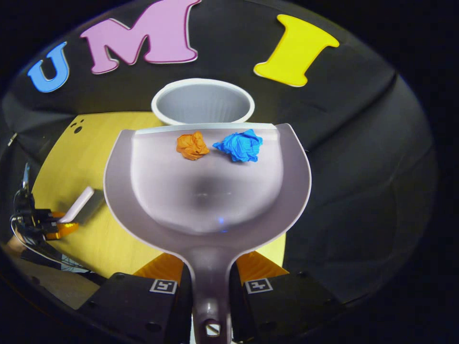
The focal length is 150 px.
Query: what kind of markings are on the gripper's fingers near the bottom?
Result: small black and white square tags
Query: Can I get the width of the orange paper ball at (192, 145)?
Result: approx. 32 millimetres
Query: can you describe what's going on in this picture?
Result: a gripper is holding a pale dustpan with two bits of crumpled paper in it, over a yellow board on a black surface. a white container sits just beyond the dustpan, and big colorful letters are laid out at the back. another gripper-like device is off to the left.
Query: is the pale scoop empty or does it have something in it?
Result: it has something in it
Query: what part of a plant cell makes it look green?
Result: the chloroplasts
